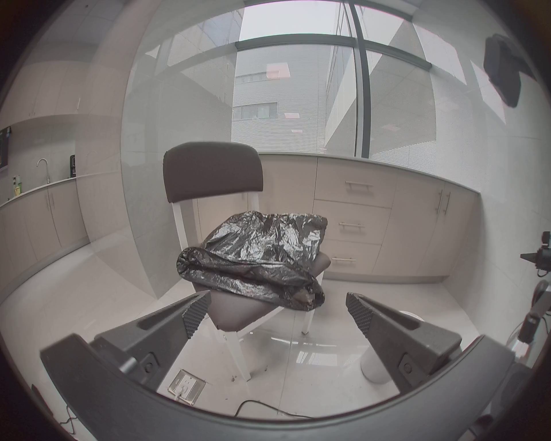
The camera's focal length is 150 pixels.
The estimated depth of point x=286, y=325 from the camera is 65.0 cm.
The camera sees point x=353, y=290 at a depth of 87.7 cm.
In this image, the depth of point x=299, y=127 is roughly 115.2 cm.
